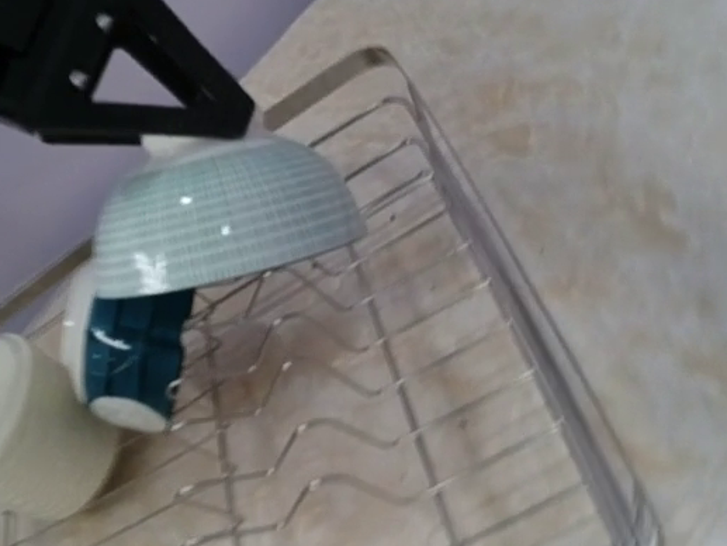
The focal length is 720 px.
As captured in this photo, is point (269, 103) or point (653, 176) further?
point (269, 103)

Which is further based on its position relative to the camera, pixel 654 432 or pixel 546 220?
pixel 546 220

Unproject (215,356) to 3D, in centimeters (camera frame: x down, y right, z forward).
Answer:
(5.6, -9.9, 47.4)

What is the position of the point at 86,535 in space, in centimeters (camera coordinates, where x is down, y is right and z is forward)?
(17.4, -18.3, 43.8)

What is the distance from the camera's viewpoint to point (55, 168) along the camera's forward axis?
2.060 ft

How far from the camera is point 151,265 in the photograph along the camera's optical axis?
0.777ft

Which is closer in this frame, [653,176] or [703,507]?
[703,507]

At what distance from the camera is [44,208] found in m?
0.63

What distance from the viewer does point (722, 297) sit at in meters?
0.32

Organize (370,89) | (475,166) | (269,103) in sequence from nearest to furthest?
(475,166) < (370,89) < (269,103)

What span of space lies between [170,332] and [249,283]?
0.16 meters

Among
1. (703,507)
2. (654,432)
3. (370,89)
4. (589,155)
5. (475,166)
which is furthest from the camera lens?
(370,89)

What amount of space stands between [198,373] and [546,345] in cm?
23.5

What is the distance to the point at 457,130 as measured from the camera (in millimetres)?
481

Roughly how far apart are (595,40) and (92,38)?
353 mm

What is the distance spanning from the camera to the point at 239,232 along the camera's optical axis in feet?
0.77

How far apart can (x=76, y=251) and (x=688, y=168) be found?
0.36 metres

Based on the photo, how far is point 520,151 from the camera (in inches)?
17.34

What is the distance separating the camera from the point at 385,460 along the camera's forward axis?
0.36 meters

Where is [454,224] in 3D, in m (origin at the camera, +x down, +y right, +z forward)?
(-0.029, 0.056, 0.435)

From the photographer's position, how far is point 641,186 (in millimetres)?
380

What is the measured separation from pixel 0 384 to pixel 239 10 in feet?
1.52

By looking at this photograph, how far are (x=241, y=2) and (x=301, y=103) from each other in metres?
0.36
